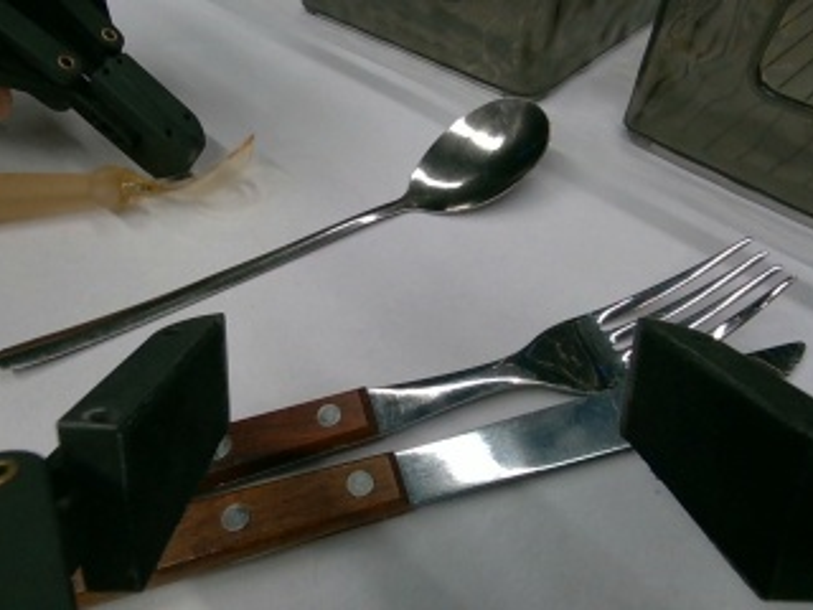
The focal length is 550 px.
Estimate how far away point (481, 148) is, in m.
0.17
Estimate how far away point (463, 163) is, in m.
0.18
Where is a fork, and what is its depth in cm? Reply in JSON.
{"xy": [575, 359], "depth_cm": 14.0}
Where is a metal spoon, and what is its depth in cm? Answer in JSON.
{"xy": [489, 148], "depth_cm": 17.5}
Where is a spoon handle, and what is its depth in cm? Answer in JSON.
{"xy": [52, 346], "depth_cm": 16.0}
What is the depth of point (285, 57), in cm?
25.7
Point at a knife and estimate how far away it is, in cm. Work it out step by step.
Location: (257, 519)
Edges: (377, 455), (393, 513)
Span in the image = sqrt((393 - 377)^2 + (513 - 455)^2) = 60 px
True span ≈ 1.3 cm
Distance = focal length * true span / span in the image = 550 * 1.3 / 60 = 11.9 cm
